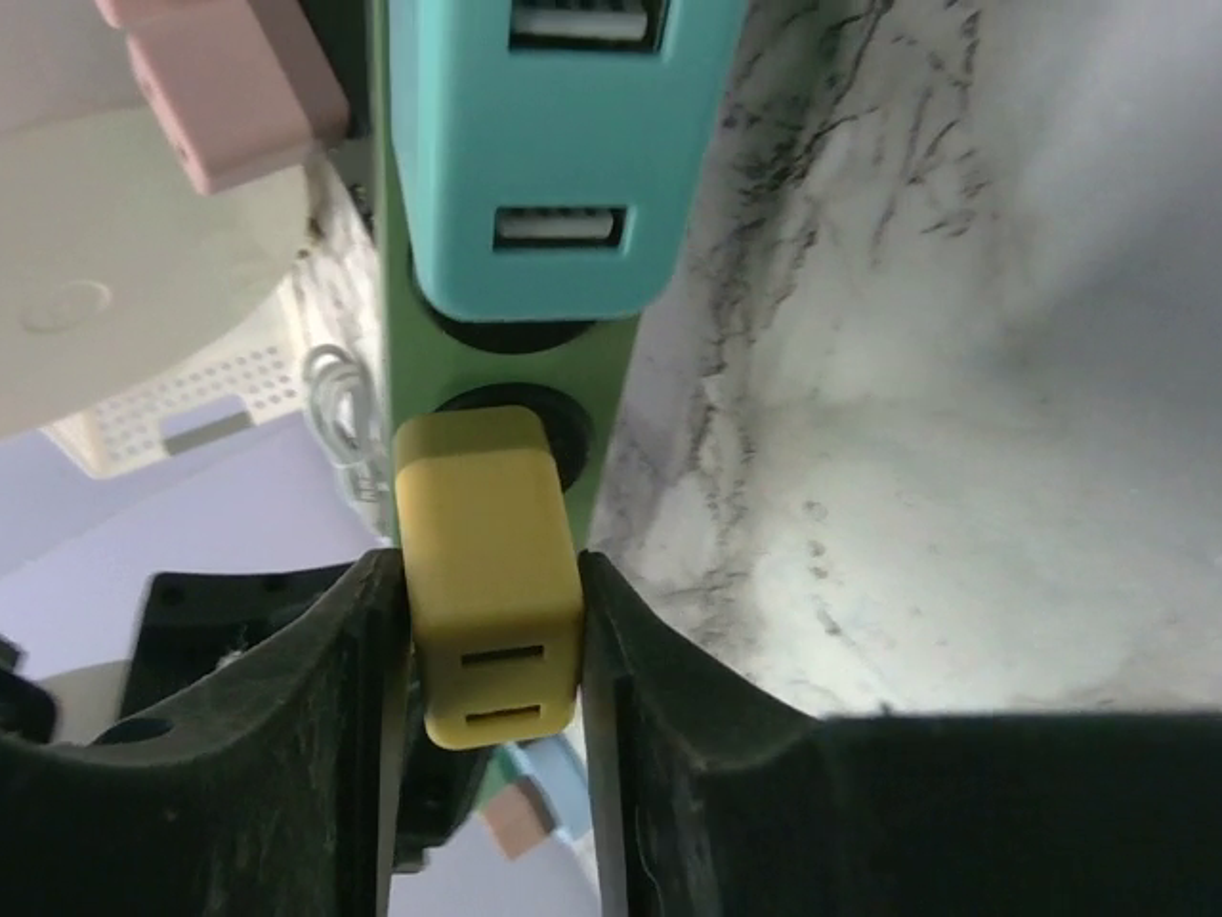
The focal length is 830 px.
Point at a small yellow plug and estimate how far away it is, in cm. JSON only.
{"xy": [487, 553], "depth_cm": 12.7}
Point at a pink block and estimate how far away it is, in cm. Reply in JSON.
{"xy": [247, 100], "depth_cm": 21.6}
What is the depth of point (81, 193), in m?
0.297
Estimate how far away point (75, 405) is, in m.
0.436
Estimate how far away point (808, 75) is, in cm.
13.2
